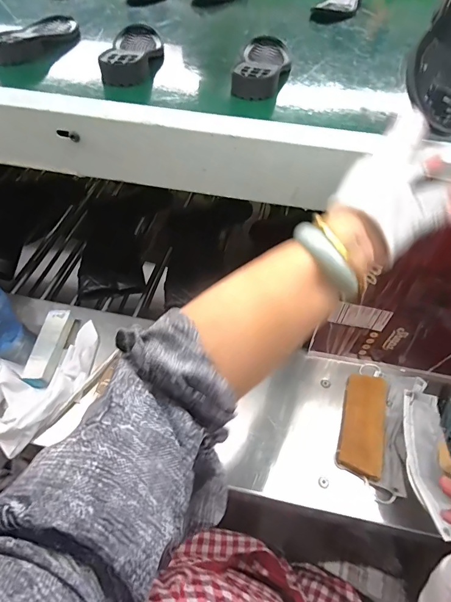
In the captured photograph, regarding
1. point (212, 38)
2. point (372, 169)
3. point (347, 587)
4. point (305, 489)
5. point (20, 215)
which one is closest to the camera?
point (372, 169)

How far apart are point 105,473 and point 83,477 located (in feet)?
0.035

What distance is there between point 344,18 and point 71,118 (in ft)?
2.069

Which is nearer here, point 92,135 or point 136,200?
point 92,135

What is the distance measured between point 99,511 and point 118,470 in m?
0.021

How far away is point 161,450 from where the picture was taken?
0.219 m

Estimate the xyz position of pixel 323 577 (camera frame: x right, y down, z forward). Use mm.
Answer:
(138, 390, 503)

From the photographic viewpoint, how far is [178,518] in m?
0.214

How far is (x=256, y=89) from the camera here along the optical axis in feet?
1.488

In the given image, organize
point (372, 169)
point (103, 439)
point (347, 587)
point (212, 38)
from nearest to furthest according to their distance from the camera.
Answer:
point (103, 439) < point (372, 169) < point (347, 587) < point (212, 38)

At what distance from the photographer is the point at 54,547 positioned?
6.61 inches

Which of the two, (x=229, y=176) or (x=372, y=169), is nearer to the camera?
(x=372, y=169)

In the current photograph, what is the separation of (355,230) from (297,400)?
60.3 centimetres

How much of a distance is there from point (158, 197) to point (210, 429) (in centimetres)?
73.0

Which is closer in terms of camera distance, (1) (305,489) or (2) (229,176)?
(2) (229,176)

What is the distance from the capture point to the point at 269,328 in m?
0.270

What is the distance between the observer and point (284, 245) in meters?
0.292

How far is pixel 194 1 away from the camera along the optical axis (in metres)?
0.748

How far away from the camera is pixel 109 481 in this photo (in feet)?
0.610

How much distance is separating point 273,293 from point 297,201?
190 mm

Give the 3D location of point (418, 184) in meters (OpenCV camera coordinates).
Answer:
(0.180, -0.108, 0.332)

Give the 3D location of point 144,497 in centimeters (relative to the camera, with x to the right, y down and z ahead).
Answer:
(-4.3, 10.6, 19.2)

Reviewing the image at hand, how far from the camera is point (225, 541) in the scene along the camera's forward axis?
50.0cm
